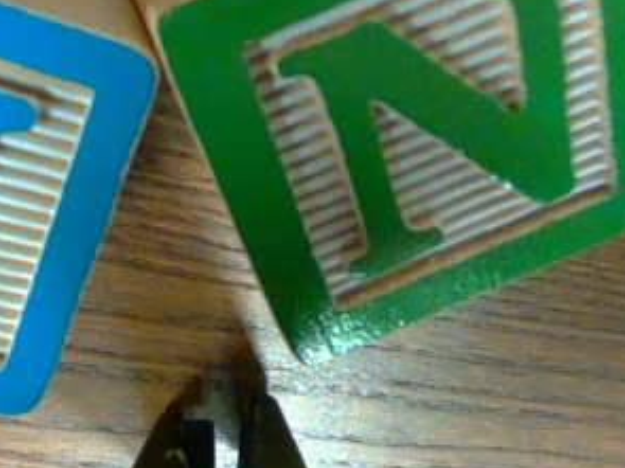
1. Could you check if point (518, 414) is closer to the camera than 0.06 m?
no
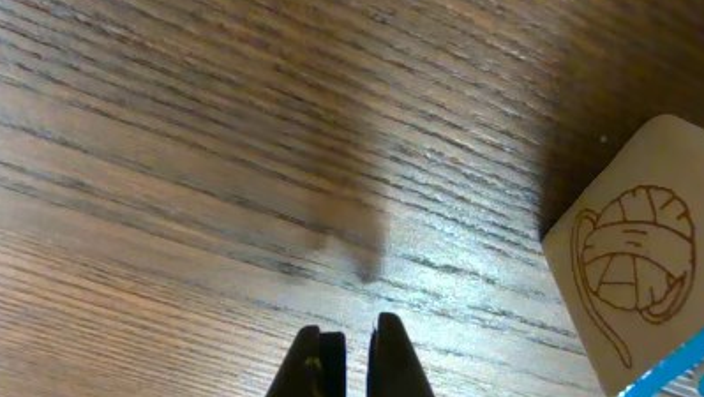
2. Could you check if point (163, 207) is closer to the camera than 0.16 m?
yes
